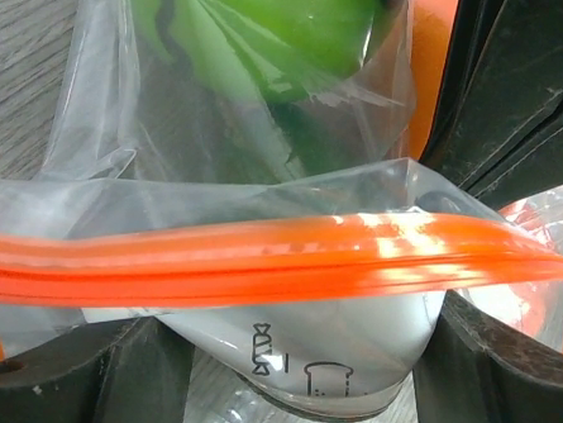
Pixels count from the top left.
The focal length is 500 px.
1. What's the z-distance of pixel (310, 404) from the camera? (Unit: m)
0.109 meters
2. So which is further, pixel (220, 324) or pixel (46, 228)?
pixel (46, 228)
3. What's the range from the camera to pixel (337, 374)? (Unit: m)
0.104 meters
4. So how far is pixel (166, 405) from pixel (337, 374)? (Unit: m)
0.040 meters
